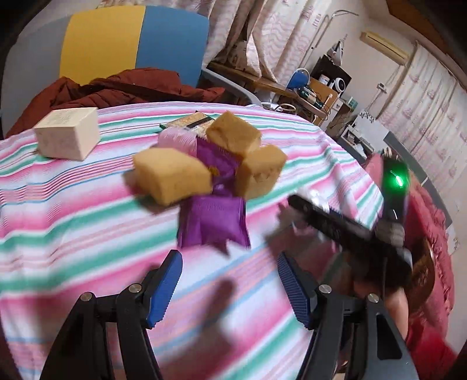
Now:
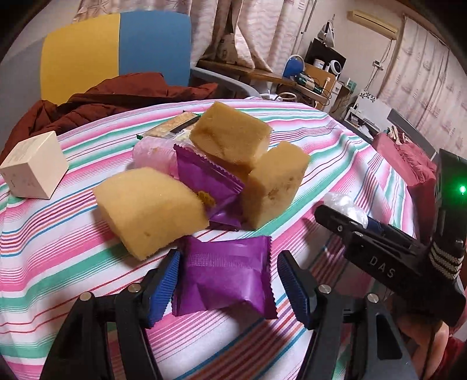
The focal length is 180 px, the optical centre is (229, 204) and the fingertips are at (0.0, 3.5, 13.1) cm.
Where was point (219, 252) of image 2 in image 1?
[216, 202]
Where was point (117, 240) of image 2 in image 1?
[144, 194]
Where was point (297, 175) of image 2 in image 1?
[276, 168]
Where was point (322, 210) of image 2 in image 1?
[294, 197]
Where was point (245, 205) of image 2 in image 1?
[237, 184]
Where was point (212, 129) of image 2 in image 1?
[222, 129]
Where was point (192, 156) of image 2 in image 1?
[207, 144]
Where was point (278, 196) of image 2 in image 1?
[260, 179]
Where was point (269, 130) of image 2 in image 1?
[260, 134]
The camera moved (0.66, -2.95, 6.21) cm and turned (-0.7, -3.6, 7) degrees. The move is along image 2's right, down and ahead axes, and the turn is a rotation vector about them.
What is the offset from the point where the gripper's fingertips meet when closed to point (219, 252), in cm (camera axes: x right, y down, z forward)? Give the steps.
Match in image 1: (216, 202)
Lens distortion: small
Without the rotation = (216, 202) rotated by (0.7, 3.6, -7) degrees = (227, 201)
Shift in y = 201 − 252 = -51 px
Pixels from centre = 201 − 204 = -3 px
Depth = (focal length × move down − pixels from centre × move ahead) / shift = (180 × (-2.95) − (-3) × 6.21) / (-51) = (-531 − (-18.63)) / (-51) = -512.37 / (-51) = 10.0 cm
Right of the camera = (x − centre x) × depth / focal length = (219 − 229) × 10.0 / 180 = -0.6 cm
Down from the camera = (y − centre y) × depth / focal length = (252 − 204) × 10.0 / 180 = 2.7 cm
Offset = (right, down, depth) − fingertips = (-0.6, 2.7, 10.0) − (0.0, 3.5, 13.1) = (-0.6, -0.8, -3.1) cm
If I closed now, would that point be between the fingertips? maybe
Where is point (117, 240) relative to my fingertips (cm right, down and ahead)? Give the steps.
Match in image 1: (144, 194)
Lens distortion: too large to triangulate
Depth by eye ≈ 11.6 cm
Right of the camera ≈ -8.5 cm
Down from the camera ≈ 2.7 cm
Offset = (right, down, depth) − fingertips = (-8.5, 2.7, 11.6) − (0.0, 3.5, 13.1) = (-8.5, -0.8, -1.5) cm
If I closed now, would that point be between the fingertips? no
